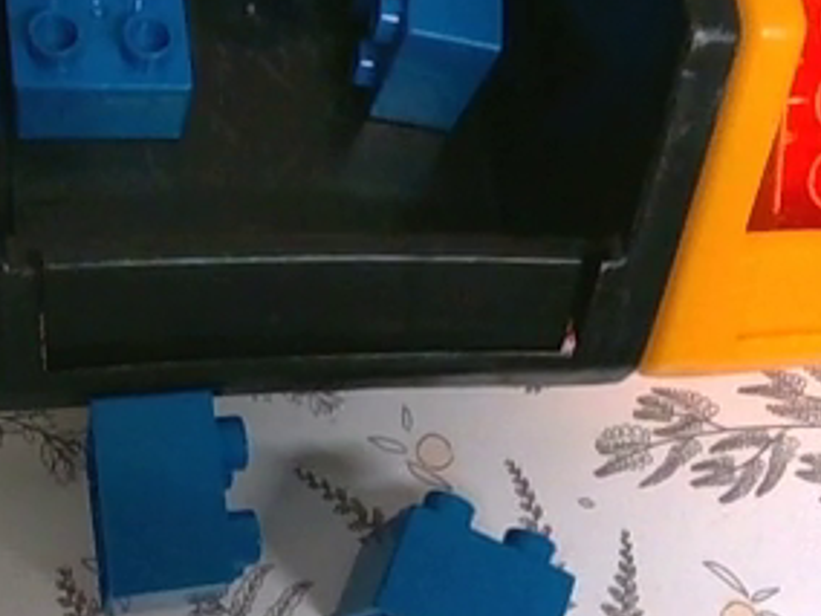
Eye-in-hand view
Operator: To drag the blue brick near column 99, row 53 away from the centre of the photo, which way should it be pulled, right or left? Return JSON.
Robot: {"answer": "left"}
Operator: Would the NumPy slice img[:, img.shape[1] // 2:] include the blue brick near column 99, row 53? Return JSON.
Robot: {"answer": "no"}
Operator: Which way should the gripper drift, right or left, to bump into the gripped blue lego near column 163, row 458? Return JSON.
Robot: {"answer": "left"}
Operator: Would the gripped blue lego near column 163, row 458 survive a crop that discards the right half of the image? Return JSON.
Robot: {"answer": "yes"}
